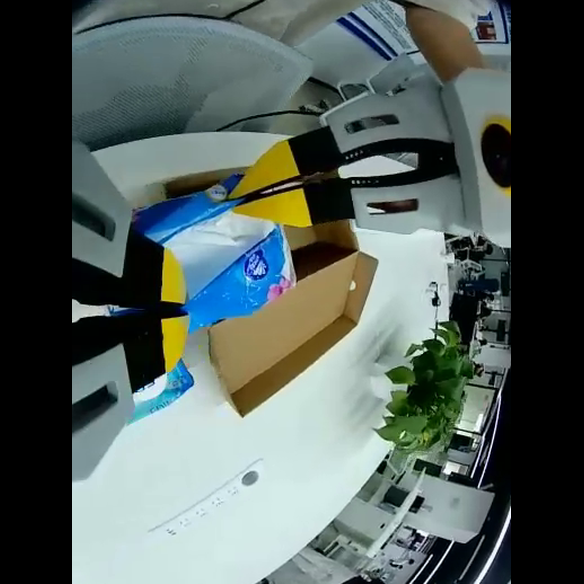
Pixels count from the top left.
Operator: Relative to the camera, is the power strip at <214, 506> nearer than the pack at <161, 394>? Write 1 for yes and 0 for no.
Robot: 0
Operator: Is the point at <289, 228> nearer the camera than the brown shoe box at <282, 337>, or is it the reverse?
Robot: The brown shoe box at <282, 337>
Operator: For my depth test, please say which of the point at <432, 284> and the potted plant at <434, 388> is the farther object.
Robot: The point at <432, 284>
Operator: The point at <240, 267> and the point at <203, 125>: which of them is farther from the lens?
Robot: The point at <203, 125>
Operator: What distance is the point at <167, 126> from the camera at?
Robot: 265 mm
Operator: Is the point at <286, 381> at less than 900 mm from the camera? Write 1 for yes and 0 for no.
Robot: 1
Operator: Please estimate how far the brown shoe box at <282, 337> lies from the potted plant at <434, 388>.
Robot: 396 mm
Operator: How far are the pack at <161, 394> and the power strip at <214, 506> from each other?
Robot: 289 mm
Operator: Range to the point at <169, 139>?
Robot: 256 mm
